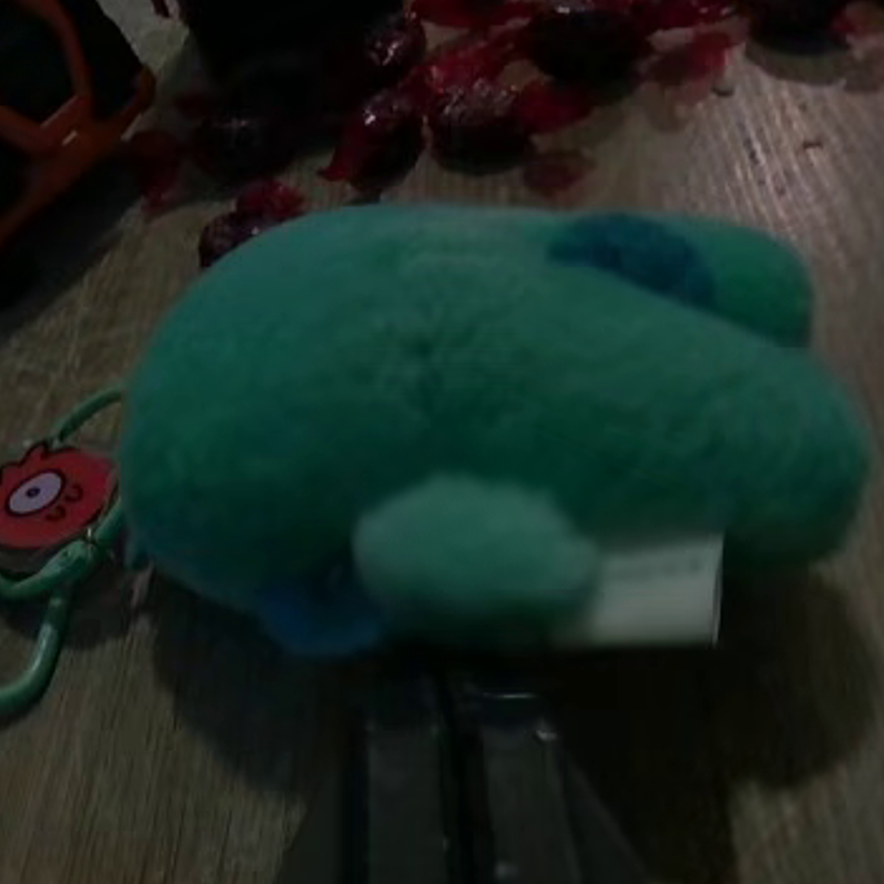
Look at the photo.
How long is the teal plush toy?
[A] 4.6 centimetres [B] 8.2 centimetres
[B] 8.2 centimetres
